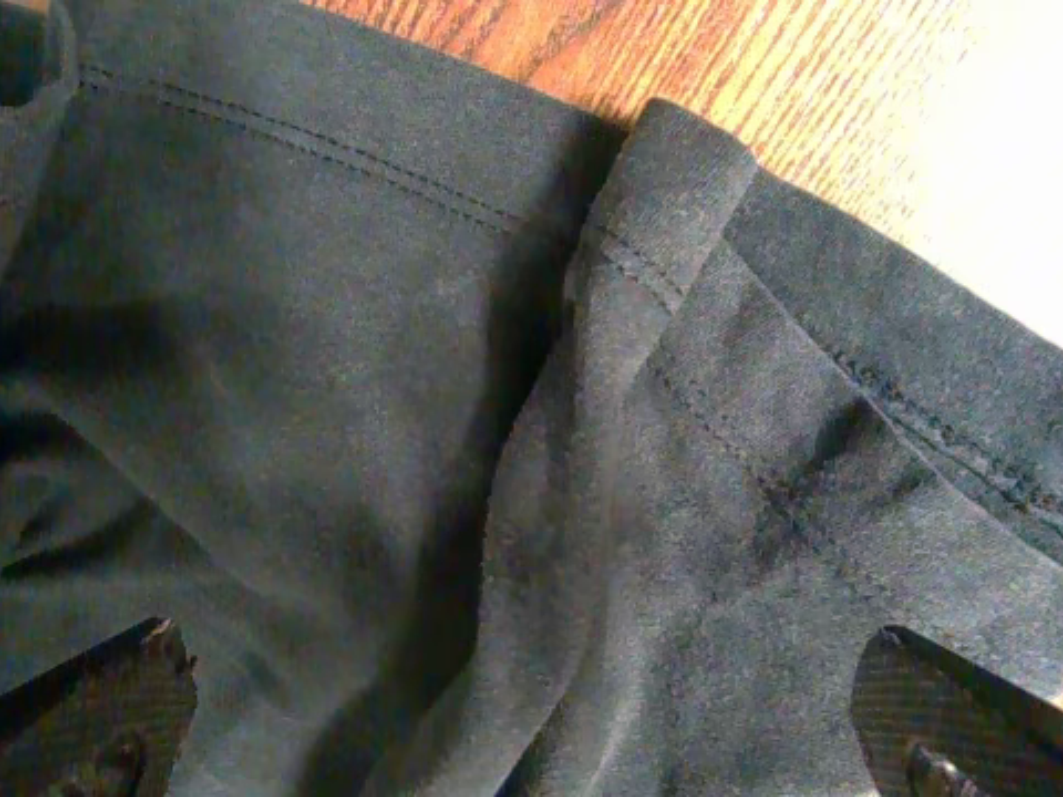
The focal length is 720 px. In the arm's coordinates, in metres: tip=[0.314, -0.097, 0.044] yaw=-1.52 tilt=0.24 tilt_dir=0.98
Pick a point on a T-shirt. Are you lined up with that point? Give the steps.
T-shirt: pixel (364, 366)
Where the gripper would land: (570, 512)
Gap right in the image ~ -0.044 m
Gap up in the image ~ 0.025 m
Image right, in the arm's axes = (cos(yaw), sin(yaw)) = (cos(-1.52), sin(-1.52)) = (0.051, -0.999)
Image up, in the arm's axes = (-sin(yaw), cos(yaw)) = (0.999, 0.051)
Move = gap right * image right + gap up * image up = -0.044 * (0.051, -0.999) + 0.025 * (0.999, 0.051) = (0.023, 0.045) m
New position = tip + move = (0.314, -0.097) + (0.023, 0.045) = (0.337, -0.052) m
Length of the move = sqrt(0.023**2 + 0.045**2) = 0.051 m
Lined up (within 0.02 m)? 0.051 >= 0.02, so no
